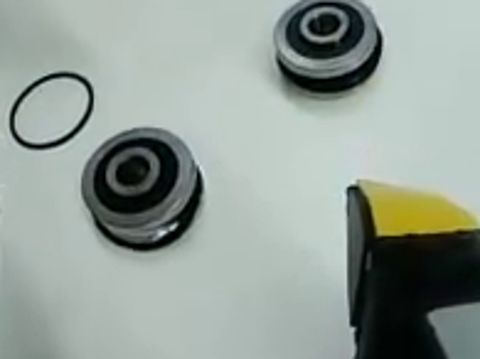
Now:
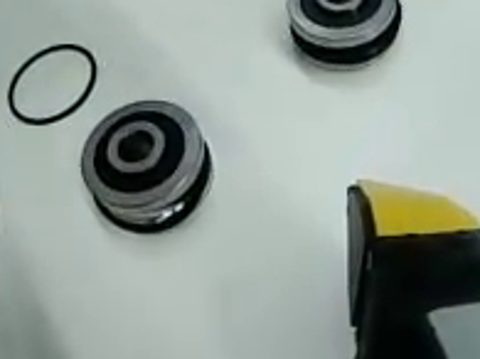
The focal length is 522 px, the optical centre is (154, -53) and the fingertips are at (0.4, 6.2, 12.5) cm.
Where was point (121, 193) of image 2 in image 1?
[119, 213]
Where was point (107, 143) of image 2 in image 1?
[105, 168]
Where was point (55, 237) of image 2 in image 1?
[56, 254]
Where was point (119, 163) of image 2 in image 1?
[117, 186]
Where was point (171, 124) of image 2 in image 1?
[165, 150]
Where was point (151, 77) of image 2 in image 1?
[145, 106]
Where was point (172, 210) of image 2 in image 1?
[167, 229]
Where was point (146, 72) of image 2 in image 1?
[139, 102]
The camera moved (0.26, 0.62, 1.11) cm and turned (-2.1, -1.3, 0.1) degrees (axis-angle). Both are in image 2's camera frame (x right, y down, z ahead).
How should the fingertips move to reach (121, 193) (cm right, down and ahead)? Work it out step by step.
Same point in image 1: (119, 213)
Lens distortion: too large to triangulate
Depth: about 14.6 cm
Right of the camera: about -1.0 cm
Down from the camera: about 7.5 cm
Offset = (right, down, depth) - fingertips = (-1.0, 7.5, 14.6) - (0.4, 6.2, 12.5) = (-1.4, 1.3, 2.1) cm
Would closing now pinch that exact spot? no
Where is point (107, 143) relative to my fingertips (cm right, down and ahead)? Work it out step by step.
Same point in image 1: (105, 168)
Lens distortion: too large to triangulate
Depth: about 16.3 cm
Right of the camera: about -1.5 cm
Down from the camera: about 6.5 cm
Offset = (right, down, depth) - fingertips = (-1.5, 6.5, 16.3) - (0.4, 6.2, 12.5) = (-1.9, 0.3, 3.8) cm
Would closing now pinch that exact spot? no
